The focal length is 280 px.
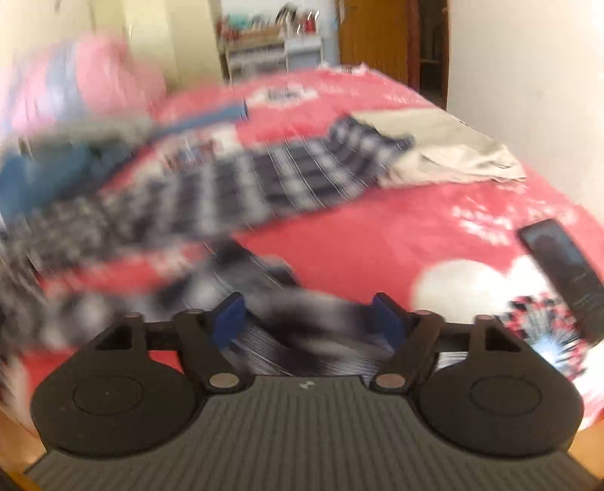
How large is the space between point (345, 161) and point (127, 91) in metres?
0.945

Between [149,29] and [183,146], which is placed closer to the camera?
[183,146]

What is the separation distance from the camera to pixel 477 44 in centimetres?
107.9

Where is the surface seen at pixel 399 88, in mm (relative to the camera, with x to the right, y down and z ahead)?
(312, -497, 815)

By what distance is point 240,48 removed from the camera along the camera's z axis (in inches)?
69.42

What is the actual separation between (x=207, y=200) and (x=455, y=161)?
323mm

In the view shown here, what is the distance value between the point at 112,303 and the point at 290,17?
2.380m

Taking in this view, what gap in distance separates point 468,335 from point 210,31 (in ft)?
7.705

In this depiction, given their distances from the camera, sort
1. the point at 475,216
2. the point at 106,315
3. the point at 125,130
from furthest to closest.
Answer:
the point at 125,130, the point at 475,216, the point at 106,315

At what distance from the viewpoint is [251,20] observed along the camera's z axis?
181.9cm

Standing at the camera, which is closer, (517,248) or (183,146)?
(517,248)

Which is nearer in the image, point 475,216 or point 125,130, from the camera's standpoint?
point 475,216

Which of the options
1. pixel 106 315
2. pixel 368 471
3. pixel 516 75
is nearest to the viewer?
pixel 368 471

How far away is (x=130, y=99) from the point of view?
32.16 inches

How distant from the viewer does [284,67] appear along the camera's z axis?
1869 mm

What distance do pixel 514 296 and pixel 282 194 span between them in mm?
287

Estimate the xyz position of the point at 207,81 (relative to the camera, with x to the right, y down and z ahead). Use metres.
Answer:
(-0.772, -1.215, 1.867)

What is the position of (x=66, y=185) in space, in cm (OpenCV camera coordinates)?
(-50.0, -10.7, 42.0)

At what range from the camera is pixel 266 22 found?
1.843m

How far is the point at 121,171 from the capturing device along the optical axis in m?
0.510

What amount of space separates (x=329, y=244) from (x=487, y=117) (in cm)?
149.0

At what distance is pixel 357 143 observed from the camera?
38.2 centimetres

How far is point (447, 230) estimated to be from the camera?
0.895 feet
